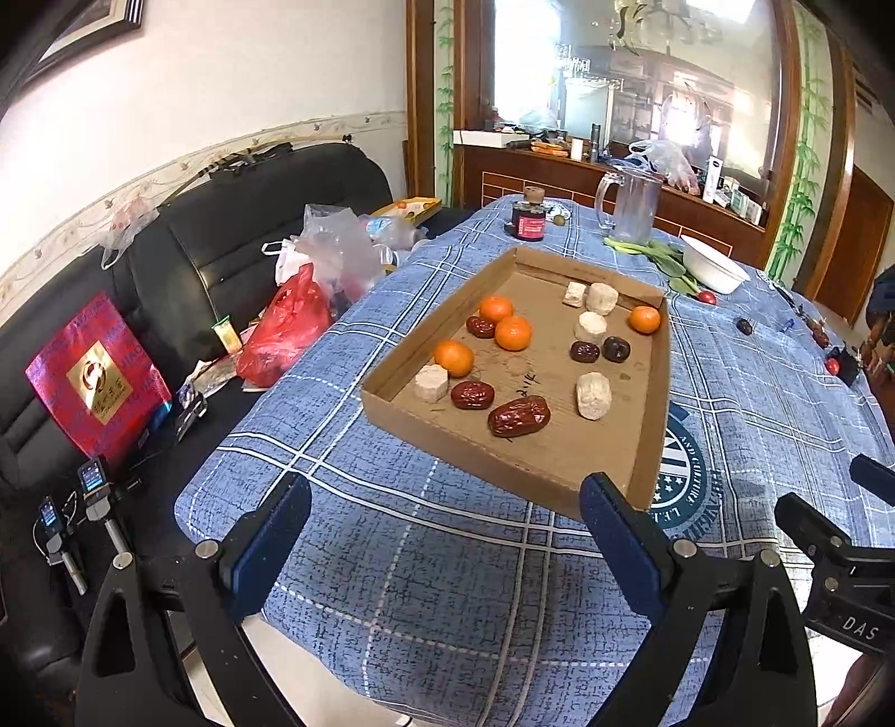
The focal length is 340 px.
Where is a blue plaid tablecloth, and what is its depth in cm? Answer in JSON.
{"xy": [424, 560], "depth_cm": 17.3}
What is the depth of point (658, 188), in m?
0.451
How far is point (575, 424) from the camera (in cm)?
25.1
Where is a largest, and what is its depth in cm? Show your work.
Location: (518, 417)
Edges: (488, 424), (550, 409)
Span in the image = √((550 - 488)² + (424 - 409)²) = 64 px
Physical span ≈ 4.6 cm
Depth = focal length · physical span / span in the image = 340 · 4.6 / 64 = 24.4 cm
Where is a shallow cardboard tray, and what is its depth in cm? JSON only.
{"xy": [560, 481], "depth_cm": 17.7}
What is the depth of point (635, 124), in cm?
257.8
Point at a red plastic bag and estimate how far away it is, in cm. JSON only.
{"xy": [285, 330], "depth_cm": 64.9}
